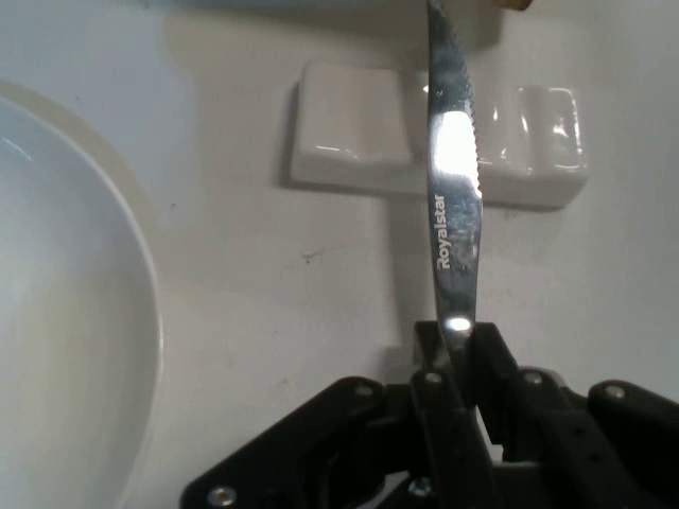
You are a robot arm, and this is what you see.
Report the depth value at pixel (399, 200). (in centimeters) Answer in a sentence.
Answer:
In camera coordinates, pixel (399, 200) has a depth of 23.6cm.
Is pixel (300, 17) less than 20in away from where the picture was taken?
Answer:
Yes
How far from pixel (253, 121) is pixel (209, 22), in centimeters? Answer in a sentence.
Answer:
The straight-line distance between pixel (209, 22) and pixel (253, 121) is 4.5cm.
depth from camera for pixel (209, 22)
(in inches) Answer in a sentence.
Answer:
The estimated depth of pixel (209, 22) from the camera is 9.9in.
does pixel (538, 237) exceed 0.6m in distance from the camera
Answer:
No
